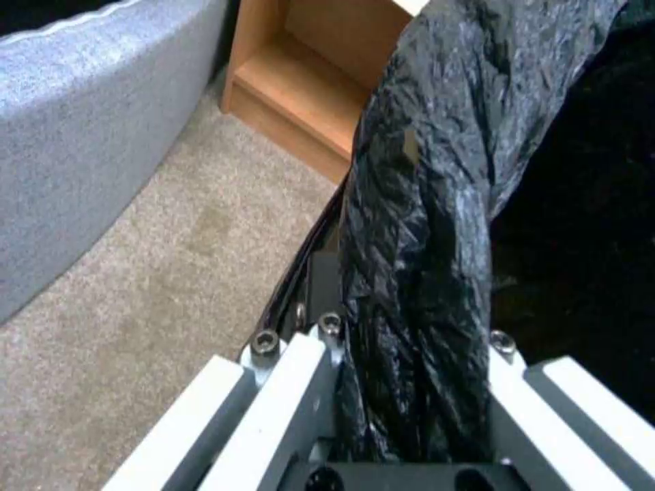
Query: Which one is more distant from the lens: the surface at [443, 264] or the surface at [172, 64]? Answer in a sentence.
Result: The surface at [172, 64] is further.
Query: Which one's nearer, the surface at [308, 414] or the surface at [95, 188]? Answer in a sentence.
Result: The surface at [308, 414] is nearer.
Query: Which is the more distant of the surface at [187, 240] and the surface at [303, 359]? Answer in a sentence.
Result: That's the surface at [187, 240].
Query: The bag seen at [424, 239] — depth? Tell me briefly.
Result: About 8.6cm from the camera.
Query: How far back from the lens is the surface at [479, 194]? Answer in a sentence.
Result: I'd say 8.4cm.
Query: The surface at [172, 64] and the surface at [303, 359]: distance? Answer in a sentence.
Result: They're about 43.6cm apart.
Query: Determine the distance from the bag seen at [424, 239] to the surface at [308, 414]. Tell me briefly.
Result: approx 4.3cm
